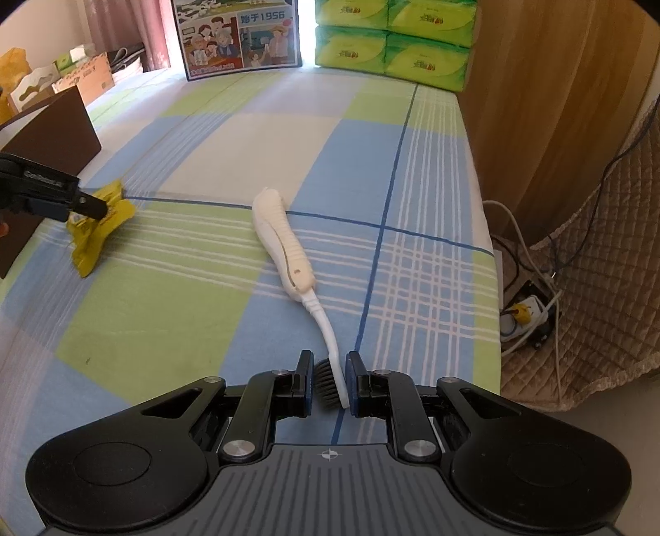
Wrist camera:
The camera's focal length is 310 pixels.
1. please estimate depth for point 494,395
In mm, please. Reply in plain English.
The depth at point 494,395 is 77 millimetres.
2. Answer this for the image: point 567,311 closer to the camera than point 284,520?
Nope.
3. Estimate the distance between the camera and point 287,393. In mm, please. Reply in plain English.
The distance from the camera to point 287,393 is 91 millimetres.
4. I'd like the distance from the camera to point 511,232. In mm, please. Reply in plain English.
The distance from the camera to point 511,232 is 662 millimetres.
5. What's the depth of point 454,77 in this frame in mm? Reply in plain English.
From the look of it, point 454,77 is 369 millimetres from the camera.
6. Kindly provide the distance between point 454,77 and point 494,395. In mm, please. Reply in plain English.
Between point 454,77 and point 494,395, the distance is 479 millimetres.
